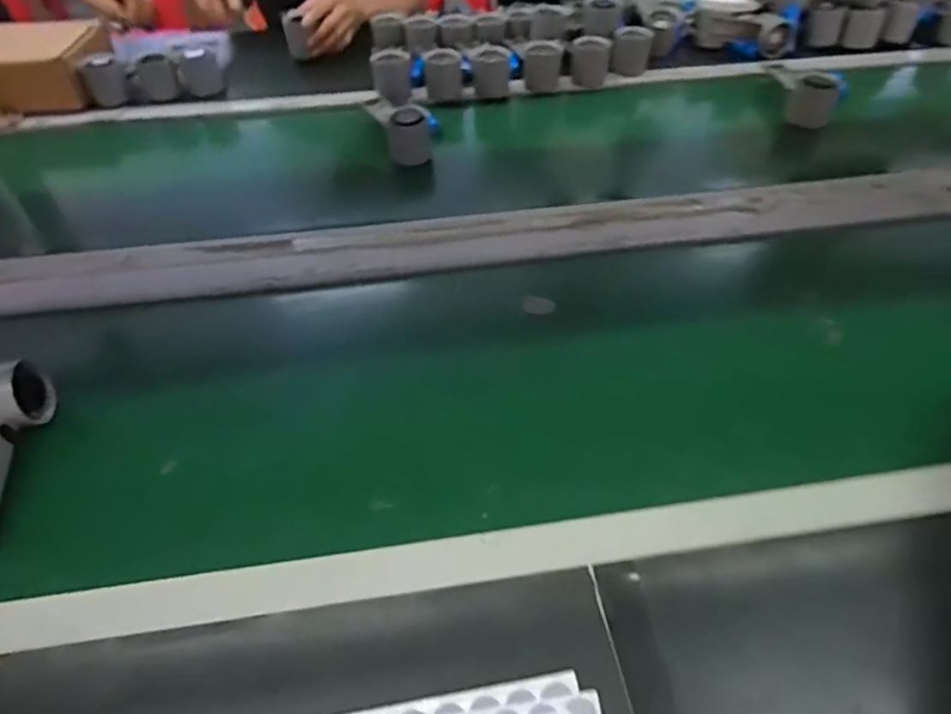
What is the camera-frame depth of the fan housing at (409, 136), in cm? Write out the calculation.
Opposite edges: (409, 104), (409, 167)
Real span parallel to the image plane ≈ 8.2 cm
Span in the image = 167 - 104 = 63 px
Focal length ≈ 560 px
Depth = focal length * real span / span in the image = 560 * 8.2 / 63 = 72.9 cm
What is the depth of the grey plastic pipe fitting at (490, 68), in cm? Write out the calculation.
Opposite edges: (489, 44), (489, 100)
Real span parallel to the image plane ≈ 8.6 cm
Span in the image = 100 - 44 = 56 px
Depth = focal length * real span / span in the image = 560 * 8.6 / 56 = 86.0 cm
